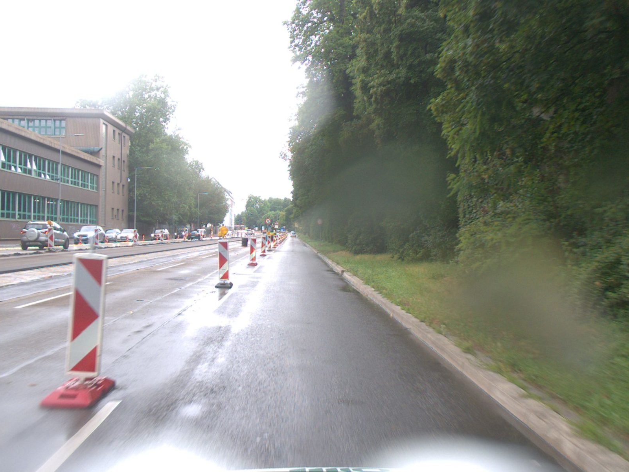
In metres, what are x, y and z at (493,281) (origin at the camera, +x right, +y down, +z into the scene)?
(3.73, 0.89, 13.33)

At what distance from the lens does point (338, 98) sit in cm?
4485

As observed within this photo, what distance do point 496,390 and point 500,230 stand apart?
9.24 m

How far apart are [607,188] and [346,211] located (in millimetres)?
33061

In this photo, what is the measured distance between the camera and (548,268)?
12.4m

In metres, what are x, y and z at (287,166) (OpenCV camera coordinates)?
(-2.90, -6.90, 66.62)

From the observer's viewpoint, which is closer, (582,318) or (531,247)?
(582,318)

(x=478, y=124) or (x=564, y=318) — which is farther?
(x=478, y=124)

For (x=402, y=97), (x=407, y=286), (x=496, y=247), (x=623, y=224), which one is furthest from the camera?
(x=402, y=97)

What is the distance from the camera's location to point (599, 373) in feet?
19.2

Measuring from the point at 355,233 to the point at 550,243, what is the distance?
26616 mm

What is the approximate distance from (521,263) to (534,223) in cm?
77

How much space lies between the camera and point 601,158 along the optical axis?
40.7ft

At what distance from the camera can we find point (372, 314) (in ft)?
40.3

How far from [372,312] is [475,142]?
3821 mm

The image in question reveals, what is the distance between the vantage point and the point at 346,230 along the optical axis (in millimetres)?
44507

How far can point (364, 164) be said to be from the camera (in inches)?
1709

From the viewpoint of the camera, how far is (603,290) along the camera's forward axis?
9.62 metres

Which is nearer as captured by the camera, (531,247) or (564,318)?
(564,318)

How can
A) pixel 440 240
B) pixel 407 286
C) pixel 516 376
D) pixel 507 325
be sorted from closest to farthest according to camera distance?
pixel 516 376 → pixel 507 325 → pixel 407 286 → pixel 440 240

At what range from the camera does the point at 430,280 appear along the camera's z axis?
56.9 feet

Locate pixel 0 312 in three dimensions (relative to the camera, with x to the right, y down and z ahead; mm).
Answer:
(-5657, 1314, 11376)

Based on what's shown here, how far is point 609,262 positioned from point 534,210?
4095 mm
